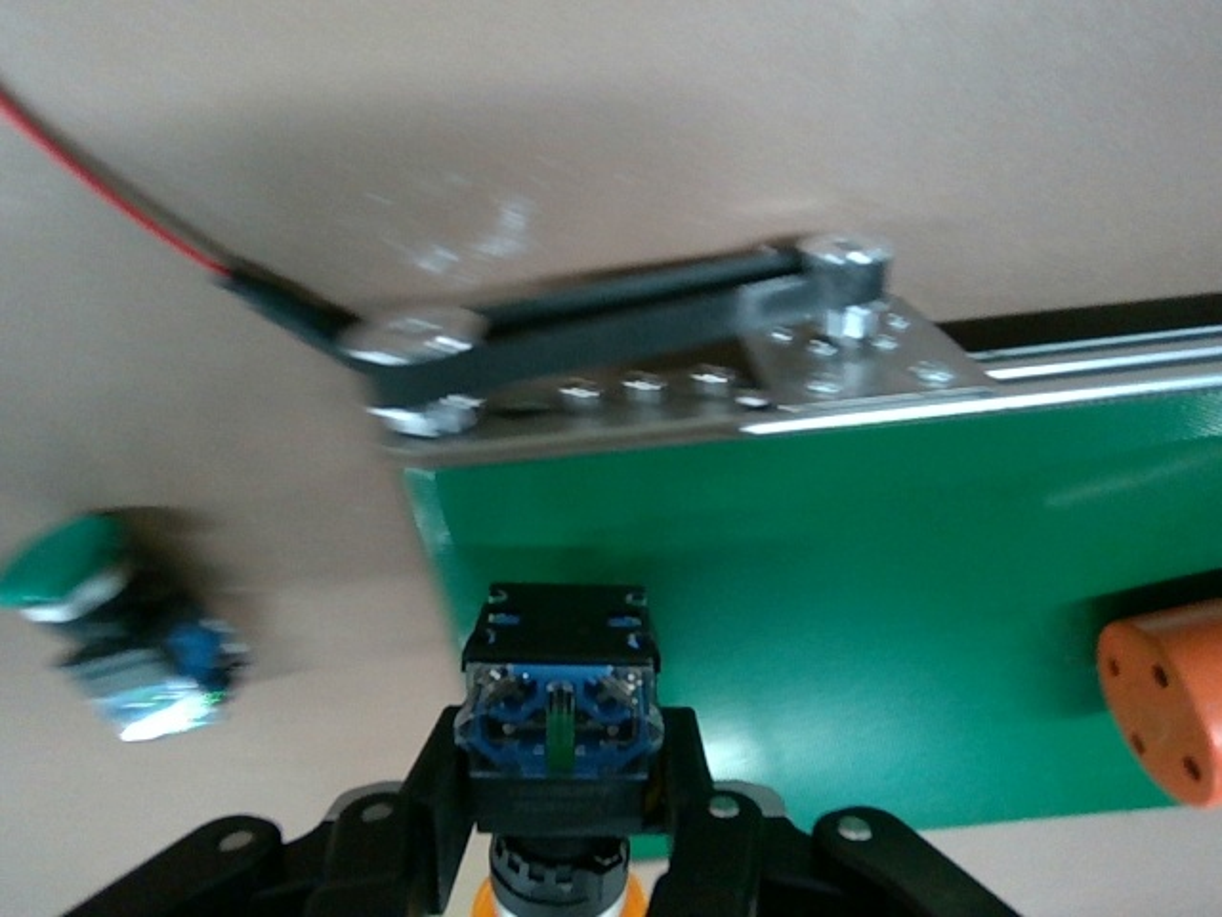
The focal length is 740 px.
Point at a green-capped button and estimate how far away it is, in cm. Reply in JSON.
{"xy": [105, 612], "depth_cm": 23.6}
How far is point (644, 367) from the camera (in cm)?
17.5
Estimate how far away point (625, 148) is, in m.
0.193
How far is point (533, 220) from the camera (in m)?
0.202
